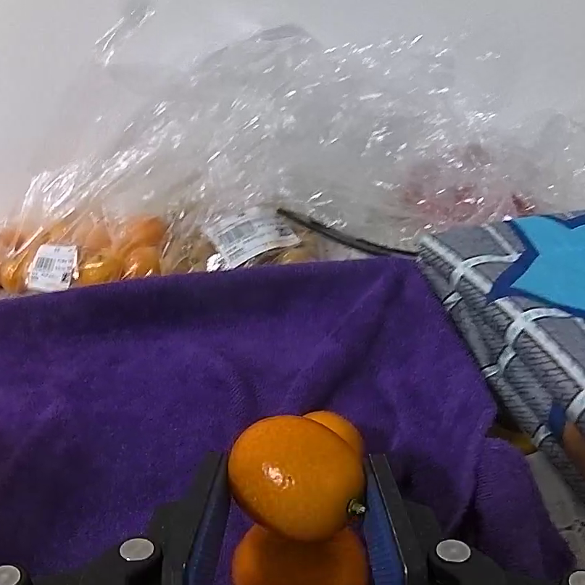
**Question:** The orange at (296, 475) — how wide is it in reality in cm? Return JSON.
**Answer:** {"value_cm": 3.4}

